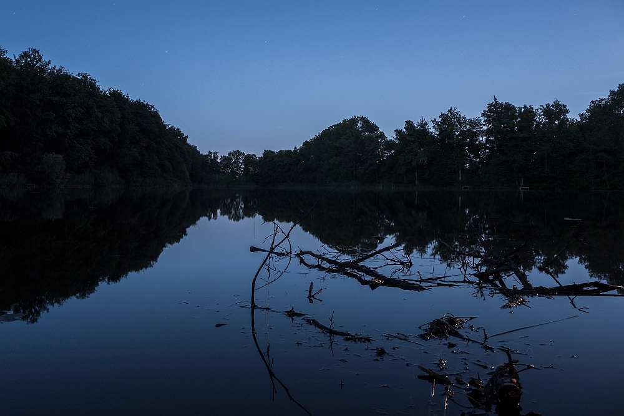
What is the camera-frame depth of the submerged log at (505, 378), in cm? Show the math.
Opposite edges: (504, 351), (518, 405)
True span across the view ≈ 38.4 cm
Span in pixels = √((518 − 504)² + (405 − 351)²) = 56 px
Focal length ≈ 430 px
Depth = focal length × true span / span in pixels = 430 × 38.4 / 56 = 294.9 cm
